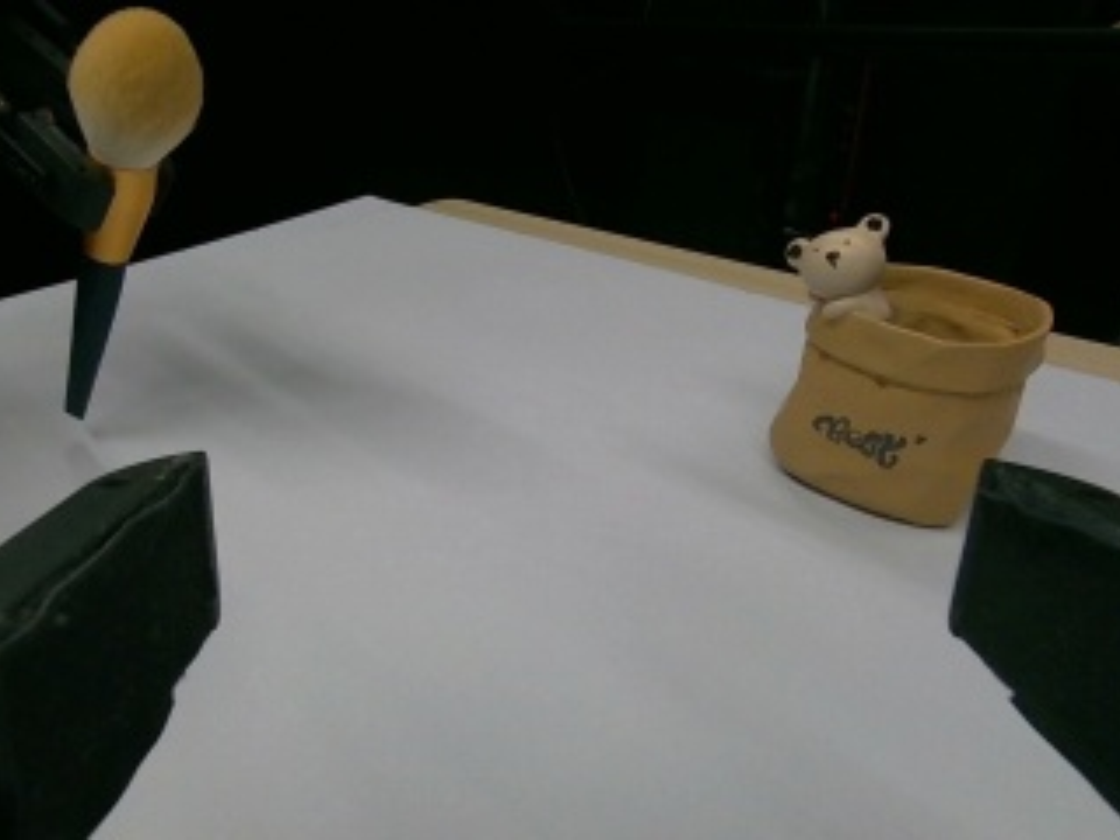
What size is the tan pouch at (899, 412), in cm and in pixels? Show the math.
Real size ≈ 9.9 cm
Edge pixels: (866, 510), (948, 272)
Size in pixels = √((948 - 866)² + (510 - 272)²) = 252 px
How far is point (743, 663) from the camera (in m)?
0.232
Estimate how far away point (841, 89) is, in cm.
163.3
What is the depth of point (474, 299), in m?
0.492
